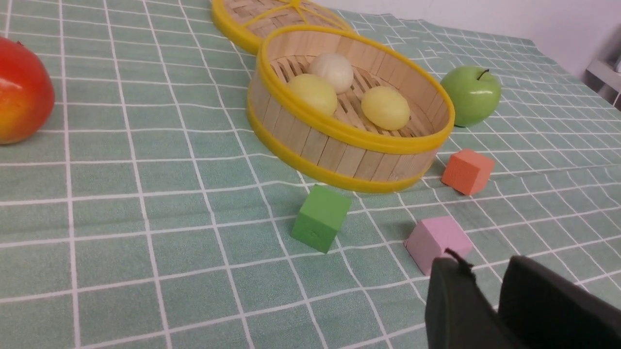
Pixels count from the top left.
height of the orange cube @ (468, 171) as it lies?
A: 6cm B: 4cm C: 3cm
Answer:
B: 4cm
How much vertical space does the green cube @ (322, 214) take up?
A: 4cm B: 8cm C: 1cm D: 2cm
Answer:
A: 4cm
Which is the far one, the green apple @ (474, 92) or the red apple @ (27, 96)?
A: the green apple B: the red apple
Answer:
A: the green apple
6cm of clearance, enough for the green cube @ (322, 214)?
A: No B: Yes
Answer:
B: Yes
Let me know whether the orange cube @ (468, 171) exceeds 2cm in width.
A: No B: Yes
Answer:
B: Yes
